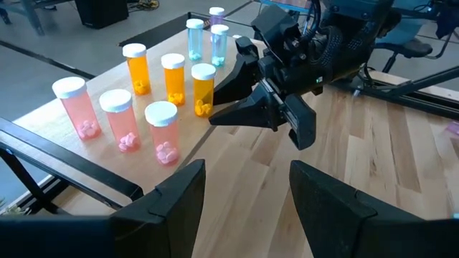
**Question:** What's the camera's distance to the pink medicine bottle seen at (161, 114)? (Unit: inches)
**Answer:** 7.8 inches.

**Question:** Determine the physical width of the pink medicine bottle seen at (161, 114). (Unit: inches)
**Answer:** 0.9 inches.

